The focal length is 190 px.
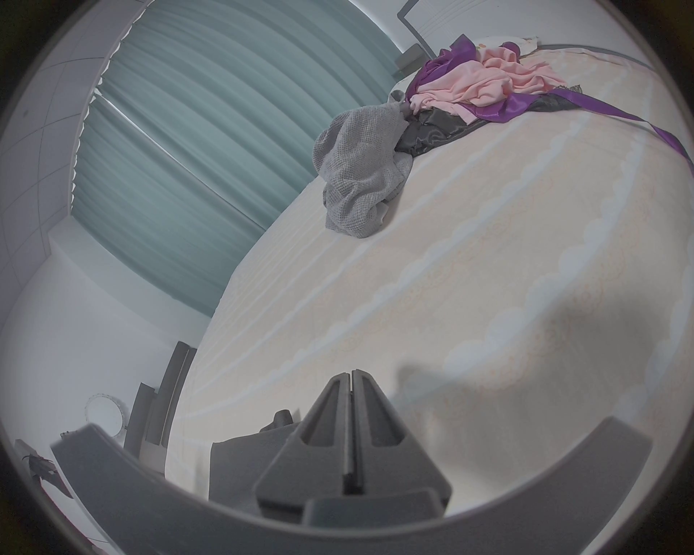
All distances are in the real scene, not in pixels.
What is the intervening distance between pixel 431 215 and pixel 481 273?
0.085m

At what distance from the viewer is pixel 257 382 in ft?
0.719

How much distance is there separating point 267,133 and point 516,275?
1.531m

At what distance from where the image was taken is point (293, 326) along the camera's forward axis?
23.3cm

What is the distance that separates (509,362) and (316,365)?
15.0cm

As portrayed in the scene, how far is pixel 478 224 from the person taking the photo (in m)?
0.124

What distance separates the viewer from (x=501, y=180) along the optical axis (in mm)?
125

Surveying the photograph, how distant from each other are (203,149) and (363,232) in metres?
1.615

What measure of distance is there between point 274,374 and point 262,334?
10.7 centimetres

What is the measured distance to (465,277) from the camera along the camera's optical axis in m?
0.113

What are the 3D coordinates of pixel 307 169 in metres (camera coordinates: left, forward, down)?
(0.288, 1.253, -0.798)

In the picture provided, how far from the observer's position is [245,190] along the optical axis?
127.7 cm

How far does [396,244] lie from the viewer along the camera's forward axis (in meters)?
0.182

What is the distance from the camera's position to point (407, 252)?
6.46 inches

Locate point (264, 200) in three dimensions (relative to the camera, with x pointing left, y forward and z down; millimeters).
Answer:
(652, 1354, -612)

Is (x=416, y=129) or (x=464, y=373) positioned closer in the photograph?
(x=464, y=373)

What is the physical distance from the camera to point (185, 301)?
1910 millimetres

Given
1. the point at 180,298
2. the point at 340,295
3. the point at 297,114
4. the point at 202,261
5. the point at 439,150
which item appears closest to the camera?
the point at 340,295

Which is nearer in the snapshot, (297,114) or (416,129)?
(416,129)

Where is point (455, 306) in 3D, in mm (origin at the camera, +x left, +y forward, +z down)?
(-69, 108, 18)

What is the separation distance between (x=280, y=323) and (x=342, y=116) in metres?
0.312

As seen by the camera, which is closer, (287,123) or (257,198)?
(287,123)

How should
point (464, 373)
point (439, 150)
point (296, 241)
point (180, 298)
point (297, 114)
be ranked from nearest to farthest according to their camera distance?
point (464, 373) → point (439, 150) → point (296, 241) → point (297, 114) → point (180, 298)
